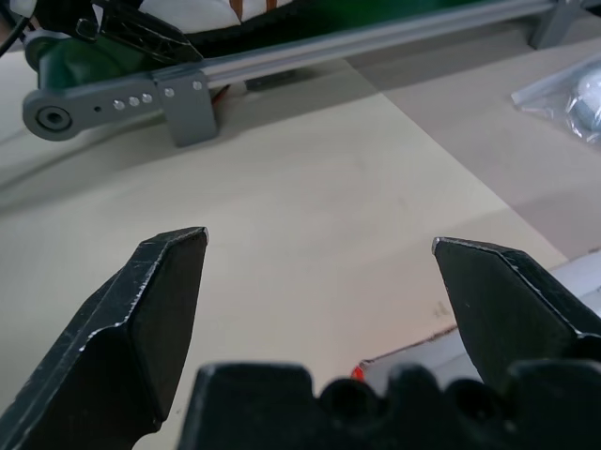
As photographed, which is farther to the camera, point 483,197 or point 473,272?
point 483,197

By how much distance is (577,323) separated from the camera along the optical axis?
0.060m

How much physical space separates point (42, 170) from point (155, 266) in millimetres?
333

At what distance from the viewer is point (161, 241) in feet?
0.254

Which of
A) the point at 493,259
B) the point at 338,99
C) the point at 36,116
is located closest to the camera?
the point at 493,259

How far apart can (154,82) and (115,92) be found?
29 mm

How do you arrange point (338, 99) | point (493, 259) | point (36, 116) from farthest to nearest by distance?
point (338, 99) → point (36, 116) → point (493, 259)

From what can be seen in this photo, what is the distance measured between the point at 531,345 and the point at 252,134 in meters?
0.316

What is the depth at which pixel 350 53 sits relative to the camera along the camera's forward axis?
33.9 cm

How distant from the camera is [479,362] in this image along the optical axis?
0.084m

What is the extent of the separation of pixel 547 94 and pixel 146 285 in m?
0.444

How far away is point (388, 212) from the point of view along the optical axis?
0.945 feet

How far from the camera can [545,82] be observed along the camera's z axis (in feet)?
1.249

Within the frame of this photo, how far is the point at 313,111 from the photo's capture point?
0.374 metres

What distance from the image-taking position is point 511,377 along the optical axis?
5.2cm

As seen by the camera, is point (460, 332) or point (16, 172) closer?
point (460, 332)

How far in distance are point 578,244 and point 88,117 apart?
1.228 feet

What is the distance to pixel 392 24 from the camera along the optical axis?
345 millimetres

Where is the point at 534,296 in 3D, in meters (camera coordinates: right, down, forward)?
(0.043, 0.013, 0.066)

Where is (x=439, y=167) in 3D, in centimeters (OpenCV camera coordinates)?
(12.4, -4.9, 32.4)

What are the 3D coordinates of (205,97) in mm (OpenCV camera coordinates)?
(-76, -105, 308)

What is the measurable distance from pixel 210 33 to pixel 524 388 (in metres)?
0.326

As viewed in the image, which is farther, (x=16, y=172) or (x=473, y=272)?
(x=16, y=172)
